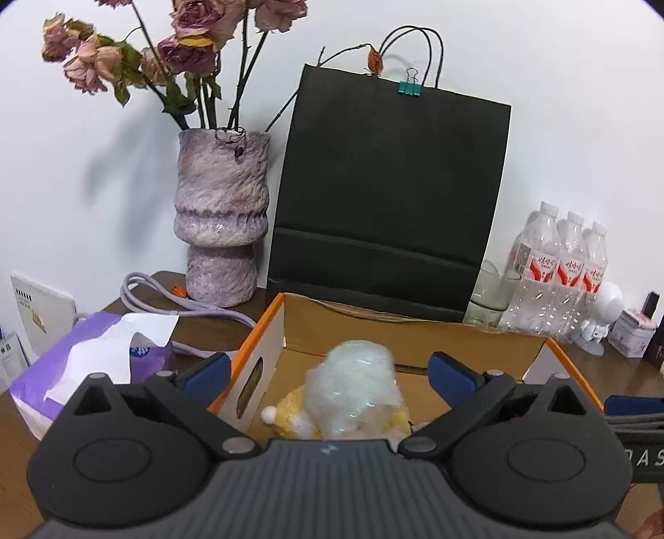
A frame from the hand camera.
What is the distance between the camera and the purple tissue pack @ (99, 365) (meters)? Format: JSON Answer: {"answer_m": 0.159}
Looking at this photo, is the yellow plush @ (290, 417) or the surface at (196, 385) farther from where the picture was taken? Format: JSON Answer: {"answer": "yellow plush @ (290, 417)"}
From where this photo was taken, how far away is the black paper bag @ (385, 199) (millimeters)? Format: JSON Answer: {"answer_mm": 334}
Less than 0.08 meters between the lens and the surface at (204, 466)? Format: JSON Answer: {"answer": true}
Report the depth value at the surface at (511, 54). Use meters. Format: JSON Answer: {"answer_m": 0.323}
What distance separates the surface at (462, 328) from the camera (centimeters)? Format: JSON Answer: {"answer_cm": 31.0}
